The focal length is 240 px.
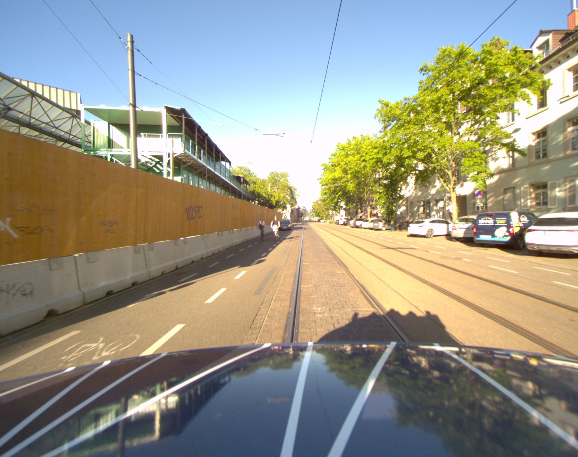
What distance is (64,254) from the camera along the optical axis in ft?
16.4

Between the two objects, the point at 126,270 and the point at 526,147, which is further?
the point at 526,147

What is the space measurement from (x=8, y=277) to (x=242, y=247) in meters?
11.9

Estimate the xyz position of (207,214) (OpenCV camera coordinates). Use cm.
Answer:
(-358, -65, 1138)

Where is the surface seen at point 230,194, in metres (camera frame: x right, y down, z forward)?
(-6.92, -4.27, 30.81)

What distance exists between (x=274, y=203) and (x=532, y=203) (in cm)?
4530

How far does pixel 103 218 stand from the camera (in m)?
5.85

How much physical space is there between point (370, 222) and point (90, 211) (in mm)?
33379

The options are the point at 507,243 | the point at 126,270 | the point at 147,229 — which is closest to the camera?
the point at 126,270

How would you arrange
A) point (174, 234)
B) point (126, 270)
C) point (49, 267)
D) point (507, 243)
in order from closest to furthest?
point (49, 267)
point (126, 270)
point (174, 234)
point (507, 243)

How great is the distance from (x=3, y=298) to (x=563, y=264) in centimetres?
1481

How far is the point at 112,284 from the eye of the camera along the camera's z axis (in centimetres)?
605

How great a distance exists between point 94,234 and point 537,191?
2210cm

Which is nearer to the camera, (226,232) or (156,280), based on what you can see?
(156,280)

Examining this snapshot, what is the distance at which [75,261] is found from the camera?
5.23 metres

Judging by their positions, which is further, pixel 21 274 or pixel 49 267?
pixel 49 267

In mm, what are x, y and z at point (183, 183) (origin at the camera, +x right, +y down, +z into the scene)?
(-6648, -2953, 16342)

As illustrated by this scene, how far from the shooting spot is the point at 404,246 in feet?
49.5

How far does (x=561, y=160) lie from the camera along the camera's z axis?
12349mm

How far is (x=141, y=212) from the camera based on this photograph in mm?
7051

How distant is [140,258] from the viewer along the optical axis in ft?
23.3

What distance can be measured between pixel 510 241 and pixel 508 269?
3.13m

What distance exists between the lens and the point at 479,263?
911 centimetres
